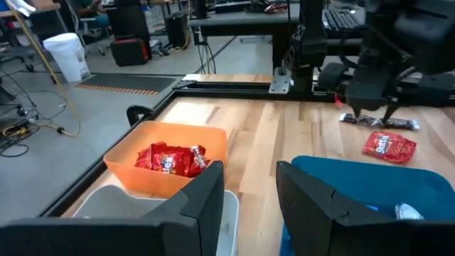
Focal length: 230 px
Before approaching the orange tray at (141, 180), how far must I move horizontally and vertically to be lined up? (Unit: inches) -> left 5.9 inches, down 5.5 inches
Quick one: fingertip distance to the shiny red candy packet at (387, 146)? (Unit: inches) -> 16.6 inches
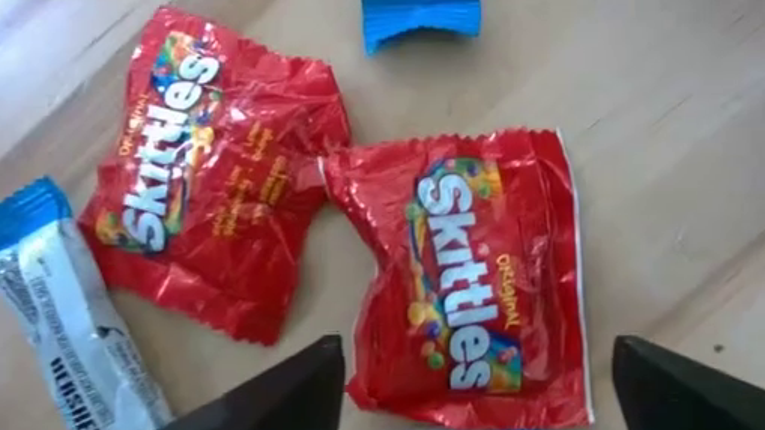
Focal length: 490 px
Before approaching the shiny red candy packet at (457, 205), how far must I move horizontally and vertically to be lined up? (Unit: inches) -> left 0.2 inches, up 1.2 inches
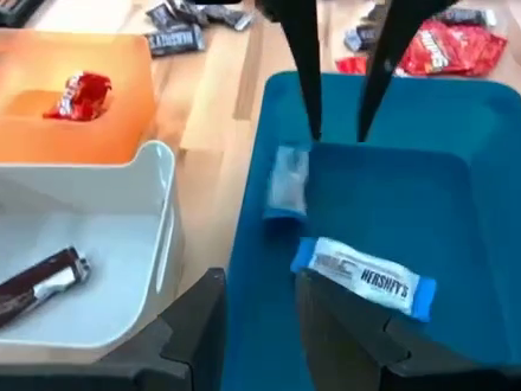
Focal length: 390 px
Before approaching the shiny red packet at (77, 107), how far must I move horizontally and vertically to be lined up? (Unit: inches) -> left 6.0 inches, up 1.2 inches
